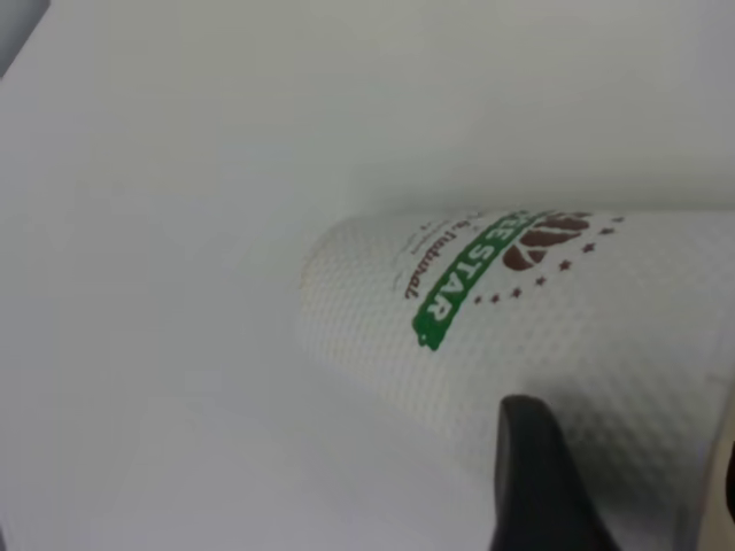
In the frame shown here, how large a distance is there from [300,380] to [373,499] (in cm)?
5.9

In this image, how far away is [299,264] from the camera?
11.69 inches

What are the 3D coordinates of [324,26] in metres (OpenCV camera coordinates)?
(-0.020, -0.100, 0.274)

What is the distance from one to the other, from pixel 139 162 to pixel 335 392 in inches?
6.42

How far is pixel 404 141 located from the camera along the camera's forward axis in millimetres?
257

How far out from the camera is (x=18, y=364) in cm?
46.9

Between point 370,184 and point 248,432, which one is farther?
point 248,432

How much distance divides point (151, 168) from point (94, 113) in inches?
2.21

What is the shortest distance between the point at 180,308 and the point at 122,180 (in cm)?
7.7

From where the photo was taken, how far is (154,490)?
0.384 meters

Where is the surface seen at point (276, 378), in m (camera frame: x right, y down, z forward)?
(-0.044, 0.042, 0.314)

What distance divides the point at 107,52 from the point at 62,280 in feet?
0.455

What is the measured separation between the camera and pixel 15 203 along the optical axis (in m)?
0.446

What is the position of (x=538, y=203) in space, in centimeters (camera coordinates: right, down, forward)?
(5.2, -2.6, 22.7)

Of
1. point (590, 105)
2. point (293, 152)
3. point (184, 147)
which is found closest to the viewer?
point (590, 105)

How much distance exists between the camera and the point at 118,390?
39.6cm

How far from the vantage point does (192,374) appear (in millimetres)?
352

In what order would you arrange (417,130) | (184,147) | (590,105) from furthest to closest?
(184,147) > (417,130) > (590,105)

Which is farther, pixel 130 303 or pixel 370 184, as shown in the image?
pixel 130 303

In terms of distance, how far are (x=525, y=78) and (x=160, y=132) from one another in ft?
0.640

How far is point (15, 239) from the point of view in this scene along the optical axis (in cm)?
45.2

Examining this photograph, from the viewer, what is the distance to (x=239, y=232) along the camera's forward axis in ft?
1.045
